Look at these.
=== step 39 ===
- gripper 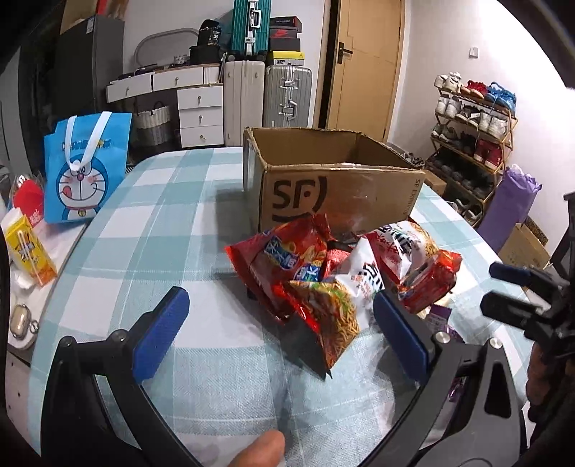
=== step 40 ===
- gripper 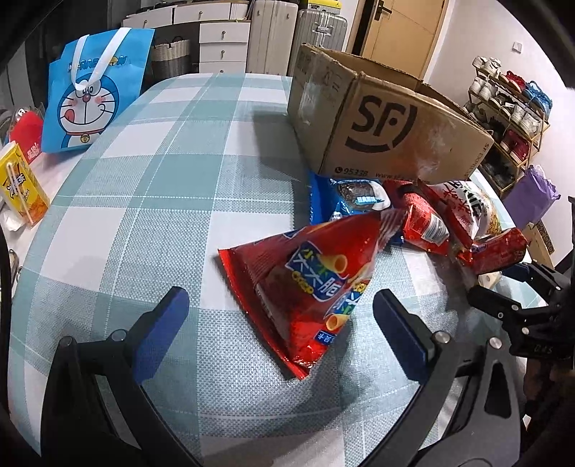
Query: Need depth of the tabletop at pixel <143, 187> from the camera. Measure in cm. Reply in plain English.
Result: 21.2 cm or so.
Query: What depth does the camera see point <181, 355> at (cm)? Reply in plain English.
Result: It's roughly 12.5 cm from the lens.
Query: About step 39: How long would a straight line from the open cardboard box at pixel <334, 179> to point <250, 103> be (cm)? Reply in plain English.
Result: Looks like 185.7 cm.
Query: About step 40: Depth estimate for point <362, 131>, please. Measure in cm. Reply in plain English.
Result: 18.7 cm.
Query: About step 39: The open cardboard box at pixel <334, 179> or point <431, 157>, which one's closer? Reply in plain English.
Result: The open cardboard box at pixel <334, 179>, it seems.
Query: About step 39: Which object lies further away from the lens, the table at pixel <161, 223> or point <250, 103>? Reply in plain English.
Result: Point <250, 103> is further away.
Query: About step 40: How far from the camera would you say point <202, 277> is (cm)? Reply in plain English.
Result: 16.5 cm.
